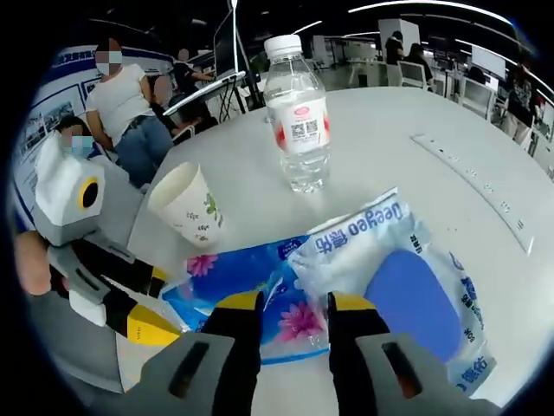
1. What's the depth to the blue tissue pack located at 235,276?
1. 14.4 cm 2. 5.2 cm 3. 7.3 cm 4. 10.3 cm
1.
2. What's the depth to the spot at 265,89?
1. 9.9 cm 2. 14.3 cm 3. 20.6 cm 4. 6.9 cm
2.
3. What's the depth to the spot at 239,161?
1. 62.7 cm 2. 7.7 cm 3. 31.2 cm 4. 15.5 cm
3.
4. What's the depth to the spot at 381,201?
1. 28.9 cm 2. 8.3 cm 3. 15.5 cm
3.
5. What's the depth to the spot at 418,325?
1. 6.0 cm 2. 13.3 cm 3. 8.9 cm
3.
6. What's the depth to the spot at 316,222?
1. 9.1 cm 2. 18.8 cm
2.
